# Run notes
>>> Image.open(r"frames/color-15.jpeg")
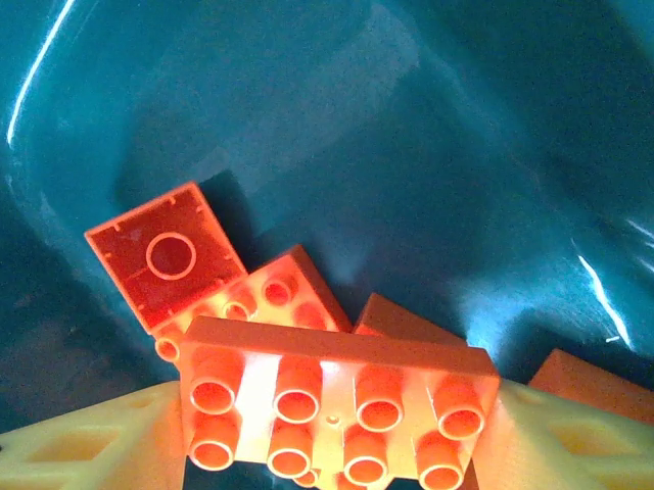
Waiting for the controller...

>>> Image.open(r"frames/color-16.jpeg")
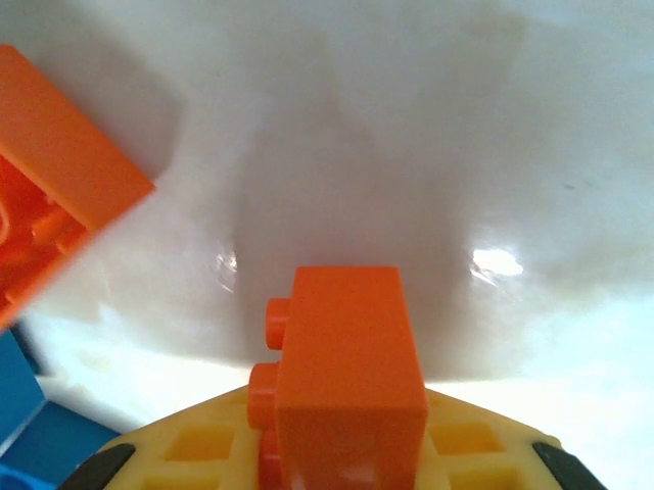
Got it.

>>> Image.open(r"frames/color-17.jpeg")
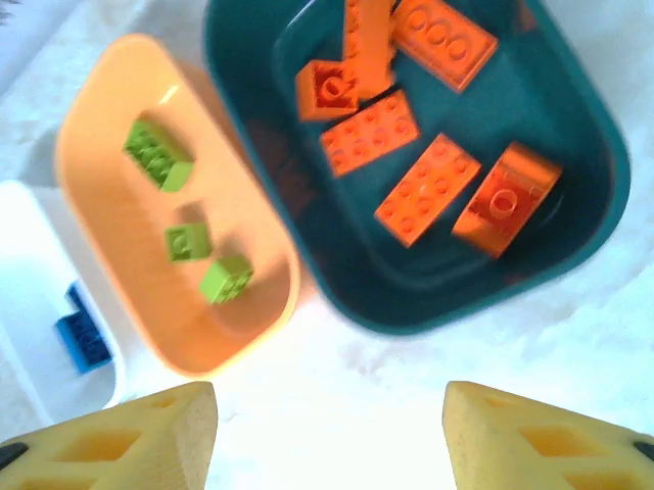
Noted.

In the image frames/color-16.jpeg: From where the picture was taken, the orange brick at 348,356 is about 5.9 centimetres away.
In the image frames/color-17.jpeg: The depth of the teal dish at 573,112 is 19.2 centimetres.
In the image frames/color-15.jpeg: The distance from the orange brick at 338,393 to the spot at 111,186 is 10.3 centimetres.
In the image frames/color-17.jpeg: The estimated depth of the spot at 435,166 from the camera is 24.4 centimetres.
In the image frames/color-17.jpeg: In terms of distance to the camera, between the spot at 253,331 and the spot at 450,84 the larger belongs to the spot at 253,331.
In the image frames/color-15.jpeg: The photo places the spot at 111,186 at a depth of 13.3 centimetres.
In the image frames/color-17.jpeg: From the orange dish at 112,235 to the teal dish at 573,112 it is 34.5 centimetres.
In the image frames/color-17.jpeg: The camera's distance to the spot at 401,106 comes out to 25.6 centimetres.
